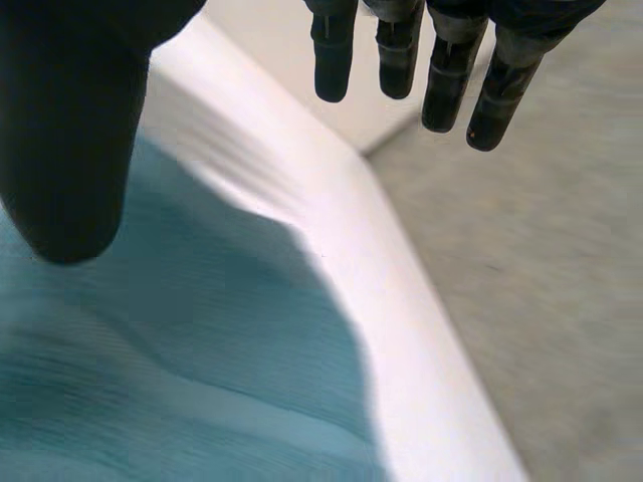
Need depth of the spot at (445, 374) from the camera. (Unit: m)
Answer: Depth: 0.485 m.
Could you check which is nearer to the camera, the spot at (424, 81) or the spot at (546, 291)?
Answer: Should be the spot at (546, 291).
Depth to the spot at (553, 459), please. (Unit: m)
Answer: Roughly 0.486 m from the viewpoint.
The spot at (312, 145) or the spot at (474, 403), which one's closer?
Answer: Should be the spot at (474, 403).
